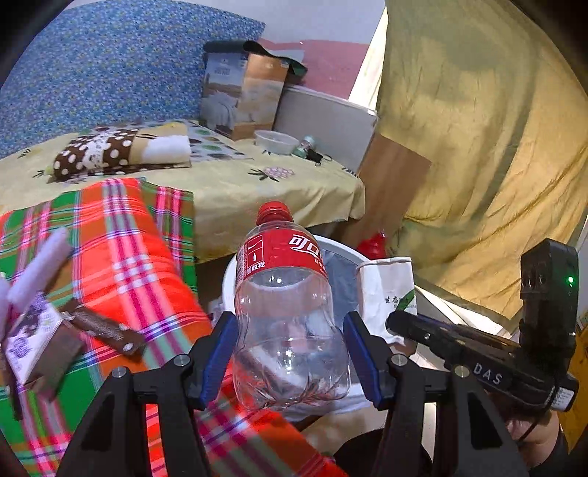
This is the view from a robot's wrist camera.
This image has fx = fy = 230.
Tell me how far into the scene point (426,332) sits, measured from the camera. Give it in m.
0.125
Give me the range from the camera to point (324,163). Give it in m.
1.012
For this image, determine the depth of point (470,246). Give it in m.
0.841
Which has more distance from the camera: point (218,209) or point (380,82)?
point (380,82)
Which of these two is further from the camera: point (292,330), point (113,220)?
point (113,220)
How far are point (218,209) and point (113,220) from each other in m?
0.331
